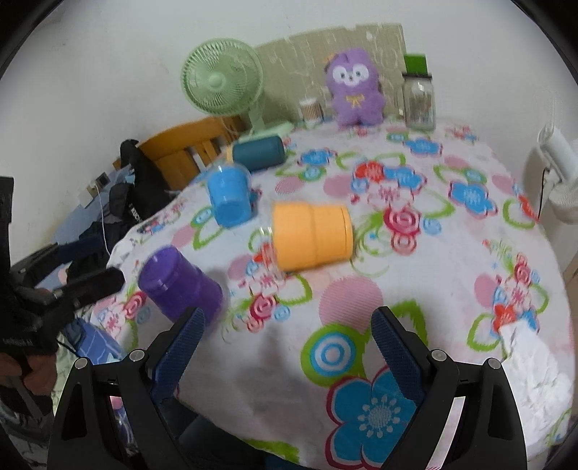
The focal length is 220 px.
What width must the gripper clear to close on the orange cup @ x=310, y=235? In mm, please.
71

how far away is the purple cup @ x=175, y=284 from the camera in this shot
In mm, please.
173

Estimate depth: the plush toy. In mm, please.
410

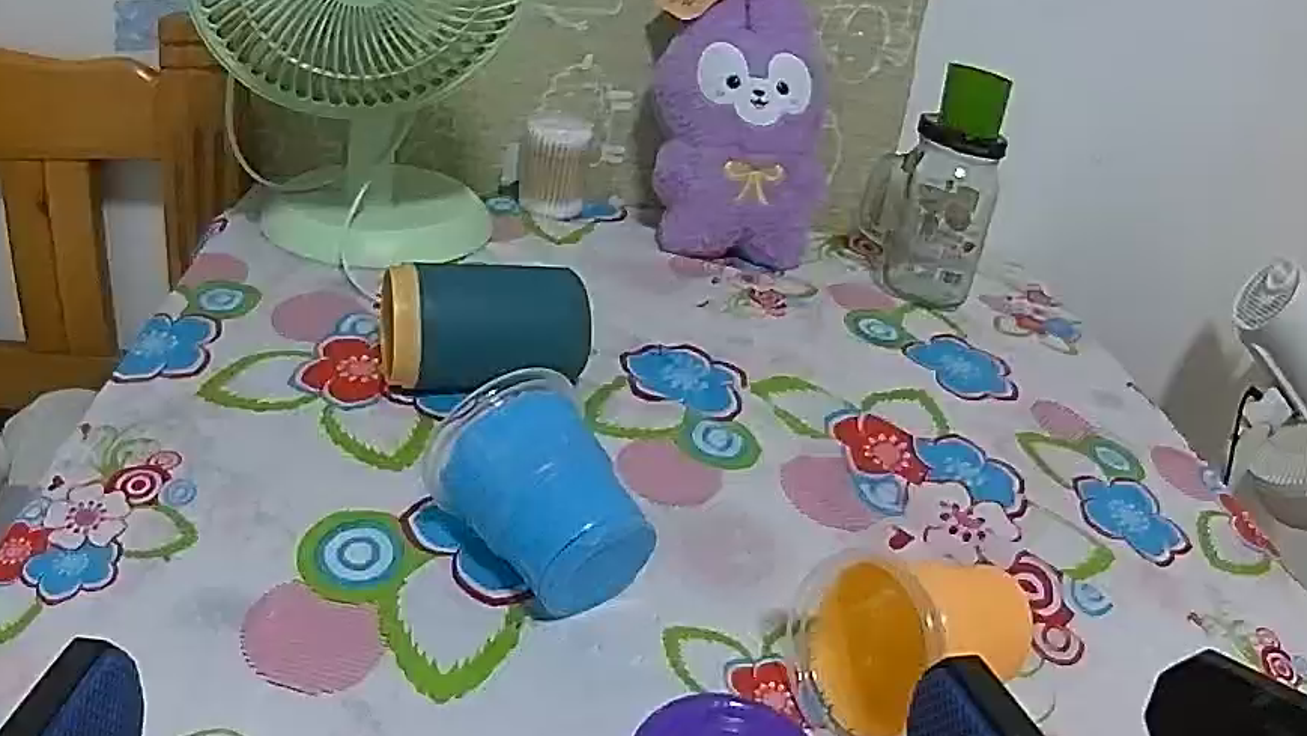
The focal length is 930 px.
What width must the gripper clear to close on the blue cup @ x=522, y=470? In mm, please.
61

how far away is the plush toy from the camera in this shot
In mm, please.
662

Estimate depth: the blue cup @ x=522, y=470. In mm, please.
359

